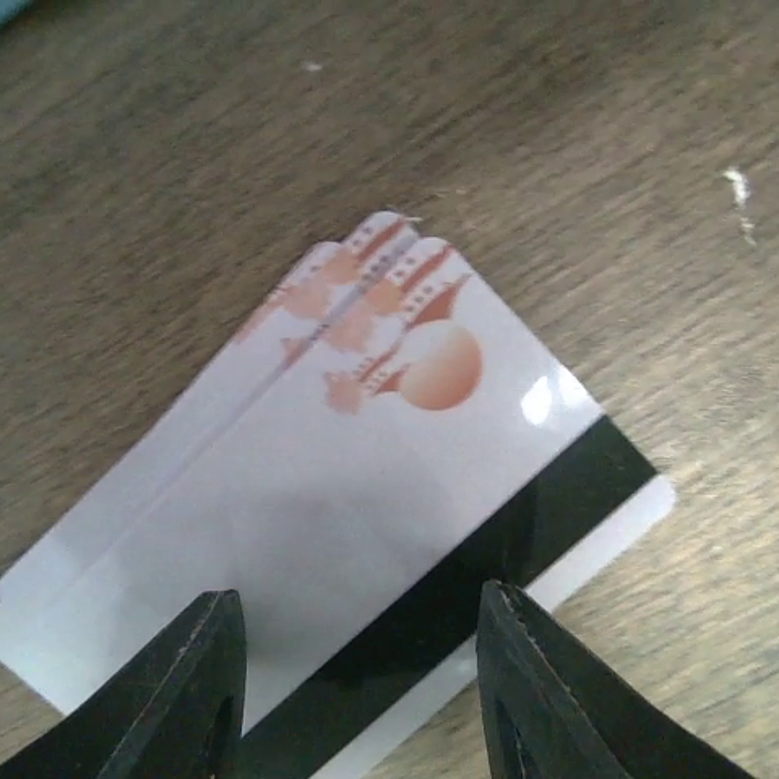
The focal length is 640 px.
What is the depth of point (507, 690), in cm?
8.2
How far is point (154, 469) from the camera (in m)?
0.099
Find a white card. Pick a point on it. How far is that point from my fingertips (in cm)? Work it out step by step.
Where the fingertips would meet: pixel (362, 626), depth ≈ 9.5 cm
White card: pixel (331, 275), depth ≈ 9.3 cm
Ahead = object depth - fingertip depth = 9.3 - 9.5 = -0.2 cm
Right of the fingertips ≈ -0.5 cm
Down from the fingertips ≈ -5.2 cm
Total distance = √(ahead² + right² + down²) = √((-0.2)² + (-0.5)² + (-5.2)²) = 5.2 cm
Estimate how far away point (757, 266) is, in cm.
9.0
